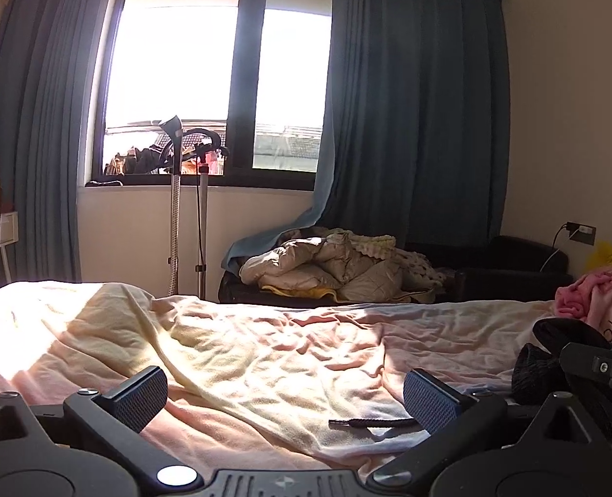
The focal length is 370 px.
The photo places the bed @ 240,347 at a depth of 51.6cm.
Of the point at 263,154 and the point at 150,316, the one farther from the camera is the point at 263,154.
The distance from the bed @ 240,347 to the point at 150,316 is 16.3cm.
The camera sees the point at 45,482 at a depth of 4.3cm.
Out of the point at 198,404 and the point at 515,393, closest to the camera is the point at 198,404.
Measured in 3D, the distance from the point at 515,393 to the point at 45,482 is 57.4cm.
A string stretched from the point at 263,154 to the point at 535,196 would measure 153.9cm.
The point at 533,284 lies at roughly 129.6cm from the camera.
